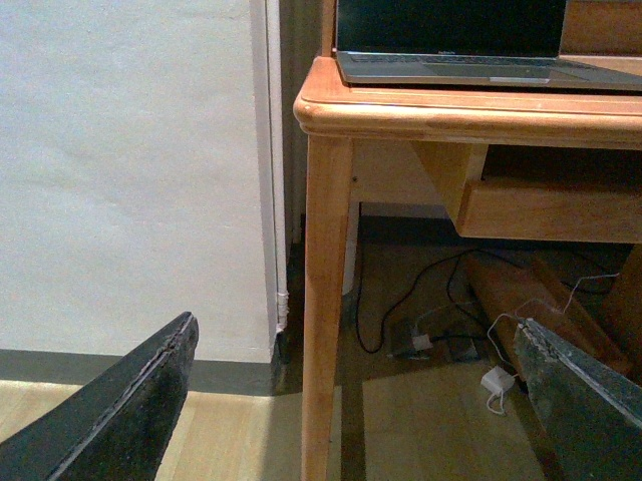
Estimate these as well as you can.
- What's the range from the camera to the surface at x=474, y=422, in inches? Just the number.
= 36.1
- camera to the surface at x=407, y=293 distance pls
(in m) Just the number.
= 1.338
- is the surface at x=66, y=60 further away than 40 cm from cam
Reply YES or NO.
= YES
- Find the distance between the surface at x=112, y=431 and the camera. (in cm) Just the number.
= 6.6
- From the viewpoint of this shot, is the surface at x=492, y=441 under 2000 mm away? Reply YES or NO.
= YES
